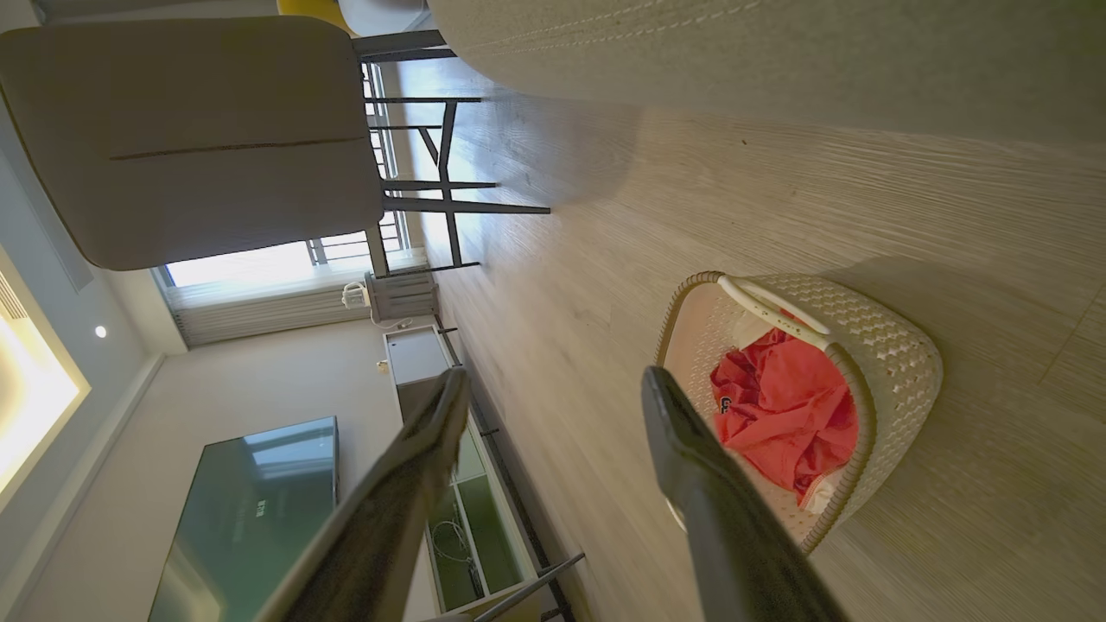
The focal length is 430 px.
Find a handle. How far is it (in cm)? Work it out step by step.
Location: (812, 333)
Edge pixels: (719, 278), (831, 343)
Apparent span = sqrt((831 - 719)^2 + (343 - 278)^2) = 129 px
Actual span ≈ 10.4 cm
Distance = focal length * actual span / apparent span = 430 * 10.4 / 129 = 34.7 cm
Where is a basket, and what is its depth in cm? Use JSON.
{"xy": [885, 357], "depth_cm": 32.6}
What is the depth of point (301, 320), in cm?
344.5
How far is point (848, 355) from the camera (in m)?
0.30
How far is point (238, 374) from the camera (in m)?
3.00
